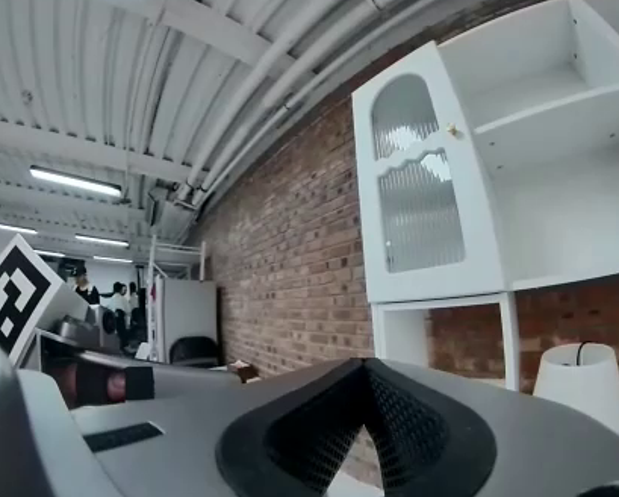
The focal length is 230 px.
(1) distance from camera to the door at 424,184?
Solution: About 42.2 cm.
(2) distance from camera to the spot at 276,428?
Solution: About 5.9 cm.
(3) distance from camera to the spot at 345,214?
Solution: About 104.5 cm.
